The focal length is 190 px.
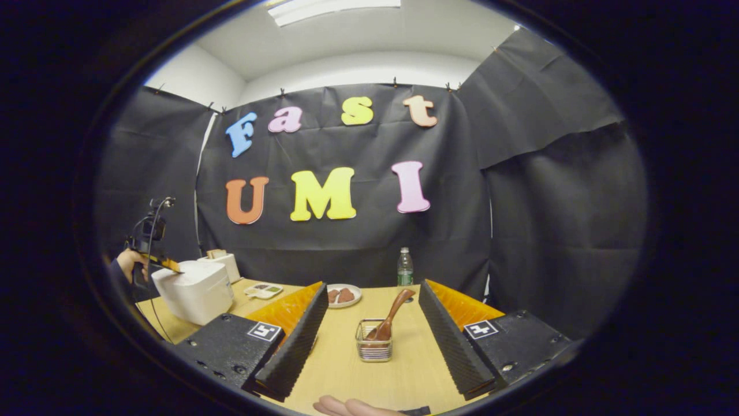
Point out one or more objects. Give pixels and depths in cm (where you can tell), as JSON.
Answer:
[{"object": "counter", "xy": [404, 370]}, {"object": "holder", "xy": [374, 348], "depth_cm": 28.3}]

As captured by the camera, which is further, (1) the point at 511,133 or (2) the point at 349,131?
(2) the point at 349,131

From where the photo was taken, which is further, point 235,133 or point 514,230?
point 235,133

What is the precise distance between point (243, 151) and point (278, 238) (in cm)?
67.9

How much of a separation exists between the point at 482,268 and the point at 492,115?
97.3cm

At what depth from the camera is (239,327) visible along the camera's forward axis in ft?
0.193

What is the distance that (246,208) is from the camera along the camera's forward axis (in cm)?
89.7

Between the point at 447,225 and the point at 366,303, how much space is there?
1.943ft

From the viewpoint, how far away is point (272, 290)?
2.206ft

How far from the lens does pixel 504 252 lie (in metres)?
0.747

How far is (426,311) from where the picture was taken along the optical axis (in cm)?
12.4

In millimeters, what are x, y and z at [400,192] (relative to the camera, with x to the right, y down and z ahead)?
(154, -111, 910)

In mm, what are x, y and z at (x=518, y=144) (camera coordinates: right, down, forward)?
(683, -353, 586)

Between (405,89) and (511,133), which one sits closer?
(511,133)

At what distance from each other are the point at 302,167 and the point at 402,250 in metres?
0.715

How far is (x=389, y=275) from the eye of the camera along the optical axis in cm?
88.8

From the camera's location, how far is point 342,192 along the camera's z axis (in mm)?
941

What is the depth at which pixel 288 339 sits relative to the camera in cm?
6.5
